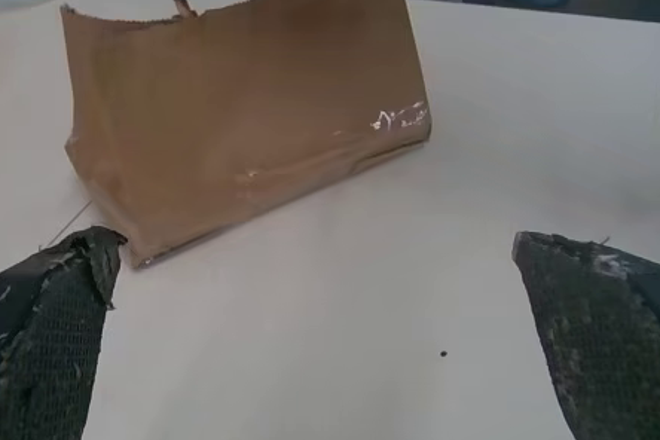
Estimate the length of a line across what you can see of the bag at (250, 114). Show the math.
Physical span ≈ 21.1 cm
Endpoints: (69, 140), (424, 90)
Apparent span = √((424 − 69)² + (140 − 90)²) = 359 px
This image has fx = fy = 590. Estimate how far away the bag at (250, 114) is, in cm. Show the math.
Distance from the camera = focal length × physical span ÷ apparent span = 590 × 21.1 ÷ 359 = 34.7 cm
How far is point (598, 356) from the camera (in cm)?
7.8
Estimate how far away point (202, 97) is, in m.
0.312
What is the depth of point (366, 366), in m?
0.273
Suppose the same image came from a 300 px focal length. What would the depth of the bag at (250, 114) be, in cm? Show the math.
Distance from the camera = focal length × physical span ÷ apparent span = 300 × 21.1 ÷ 359 = 17.6 cm
